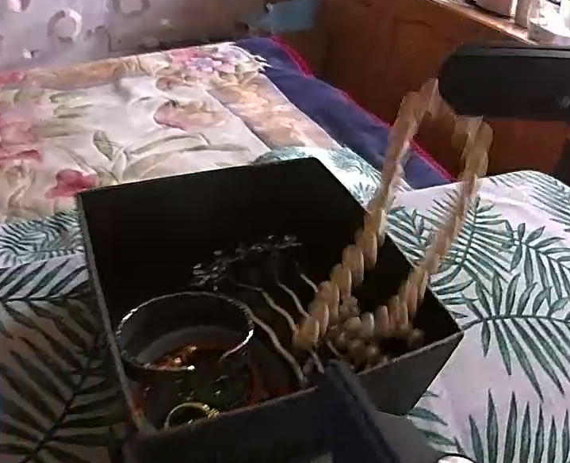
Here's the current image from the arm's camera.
Point <504, 177> vs point <186, 310>: is the first one nearer the camera?
Answer:
nope
Point <153, 201> vs point <303, 12>: is the first one nearer the camera?
Answer:
yep
Point <198, 240> vs point <405, 27>: is the first one nearer the camera?
Answer:
yep
